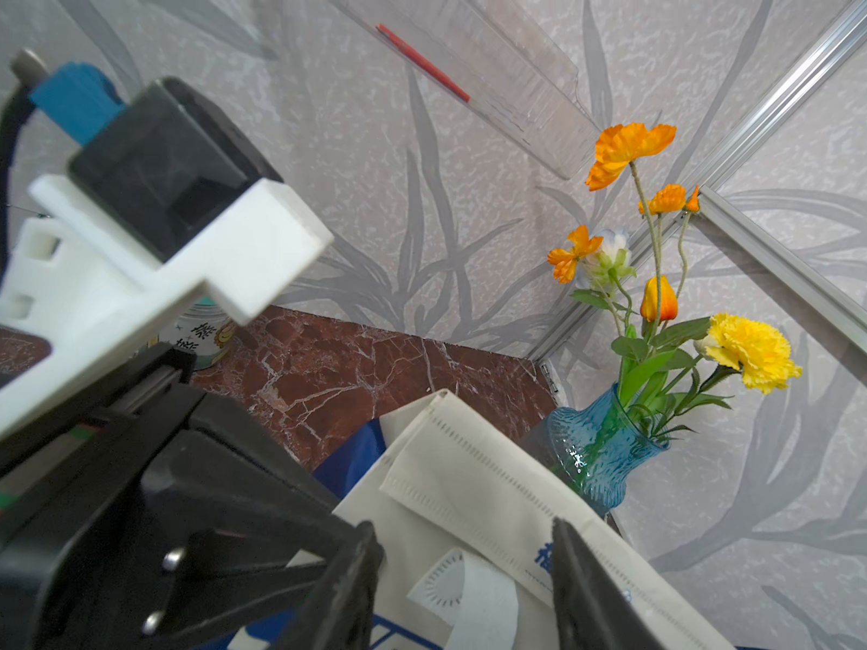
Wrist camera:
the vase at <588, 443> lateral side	right
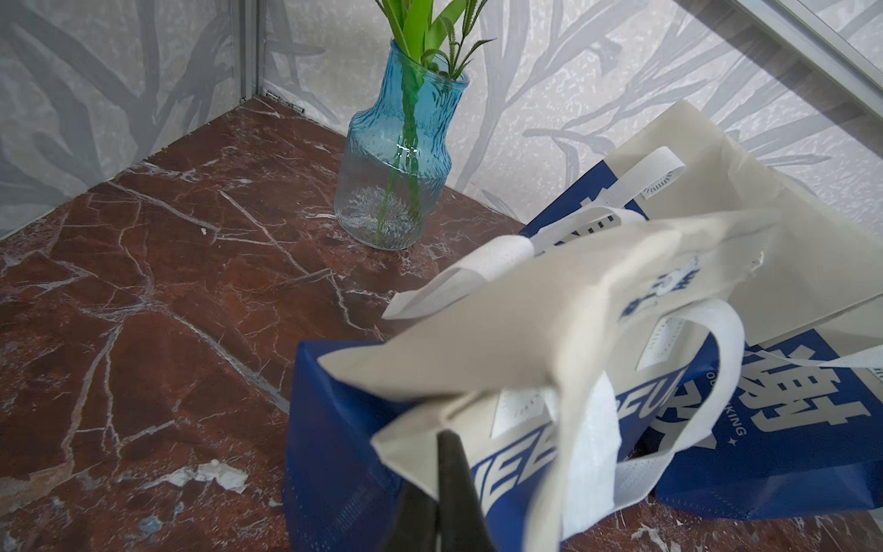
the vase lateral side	left
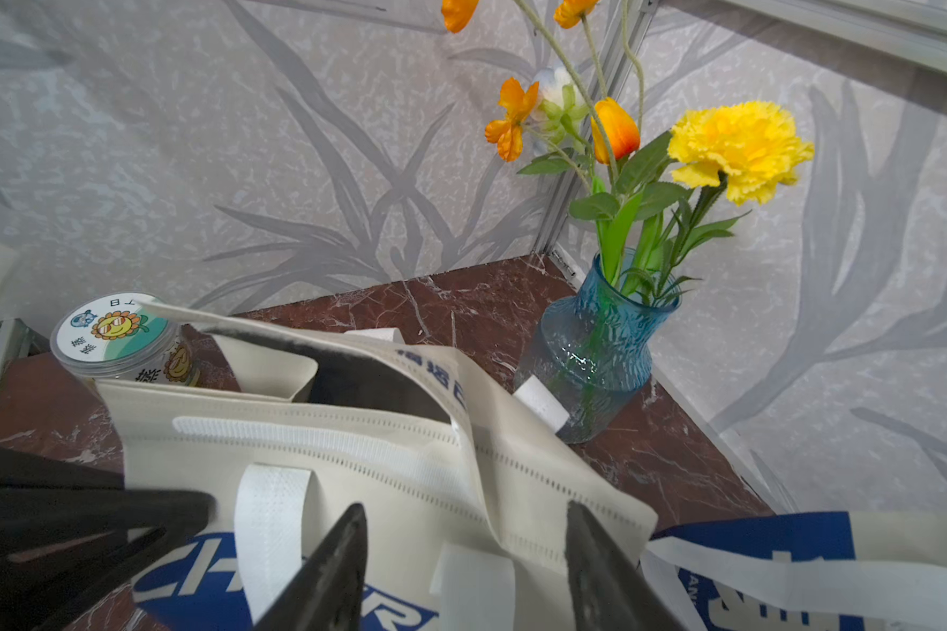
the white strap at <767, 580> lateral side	right
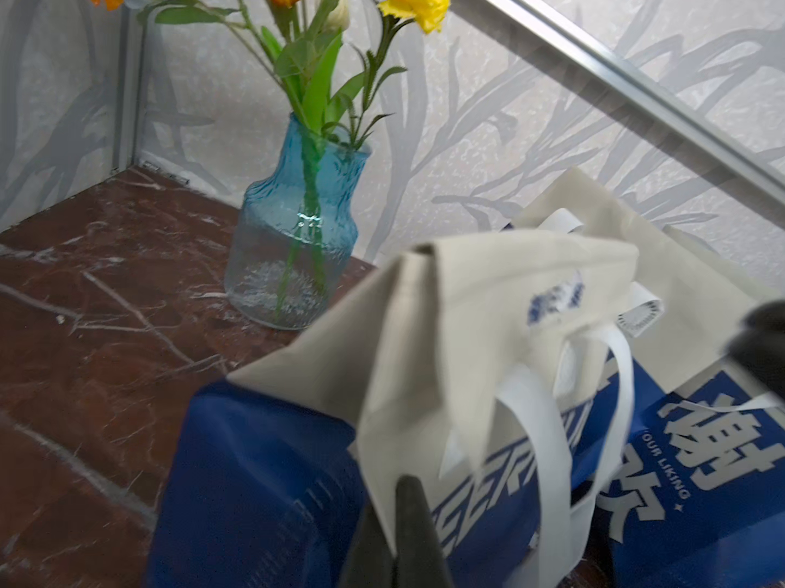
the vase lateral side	left
